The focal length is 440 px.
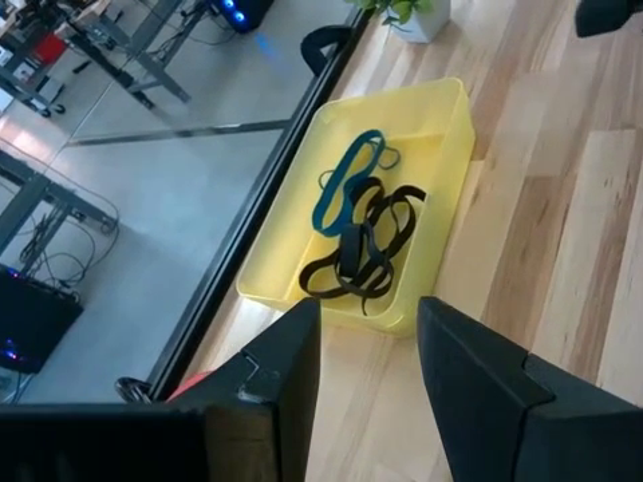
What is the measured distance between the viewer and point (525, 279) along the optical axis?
13.60 inches

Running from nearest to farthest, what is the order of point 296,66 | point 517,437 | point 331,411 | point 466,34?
point 517,437, point 331,411, point 466,34, point 296,66

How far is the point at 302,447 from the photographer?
0.078 meters

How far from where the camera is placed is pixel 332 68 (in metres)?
0.669

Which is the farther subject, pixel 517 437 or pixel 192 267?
pixel 192 267

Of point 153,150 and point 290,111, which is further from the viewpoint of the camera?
point 153,150

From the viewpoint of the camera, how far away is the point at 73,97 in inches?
189.88

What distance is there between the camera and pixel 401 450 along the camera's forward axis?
1.095 ft

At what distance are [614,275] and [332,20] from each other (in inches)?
120.69

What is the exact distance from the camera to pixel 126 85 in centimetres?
382.0

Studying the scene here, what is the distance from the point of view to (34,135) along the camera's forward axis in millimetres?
4514

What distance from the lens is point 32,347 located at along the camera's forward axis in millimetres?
2749

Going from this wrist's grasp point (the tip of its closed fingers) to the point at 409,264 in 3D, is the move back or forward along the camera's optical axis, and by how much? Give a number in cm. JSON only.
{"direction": "forward", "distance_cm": 24.1}

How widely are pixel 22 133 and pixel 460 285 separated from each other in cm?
528.1

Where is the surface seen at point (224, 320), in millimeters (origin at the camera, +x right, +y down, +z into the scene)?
(-117, 97, 530)

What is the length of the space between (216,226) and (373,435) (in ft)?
7.193

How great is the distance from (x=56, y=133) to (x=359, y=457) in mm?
5290

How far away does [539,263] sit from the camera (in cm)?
34.6

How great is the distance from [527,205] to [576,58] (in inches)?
7.08

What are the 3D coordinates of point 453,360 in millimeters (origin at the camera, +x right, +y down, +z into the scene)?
(25, 23, 81)

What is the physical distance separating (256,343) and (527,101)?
453mm

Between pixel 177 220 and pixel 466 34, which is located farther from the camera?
pixel 177 220

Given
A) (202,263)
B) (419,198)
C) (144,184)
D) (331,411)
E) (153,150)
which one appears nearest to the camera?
(331,411)

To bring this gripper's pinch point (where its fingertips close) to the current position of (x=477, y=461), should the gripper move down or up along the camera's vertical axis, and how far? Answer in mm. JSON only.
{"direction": "down", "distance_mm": 18}

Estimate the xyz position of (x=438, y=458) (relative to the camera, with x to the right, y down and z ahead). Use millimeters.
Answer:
(87, 161, 315)

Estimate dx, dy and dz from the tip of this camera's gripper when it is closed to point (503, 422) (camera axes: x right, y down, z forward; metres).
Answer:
(0.013, 0.008, -0.045)

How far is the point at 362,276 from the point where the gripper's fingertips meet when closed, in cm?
32.2
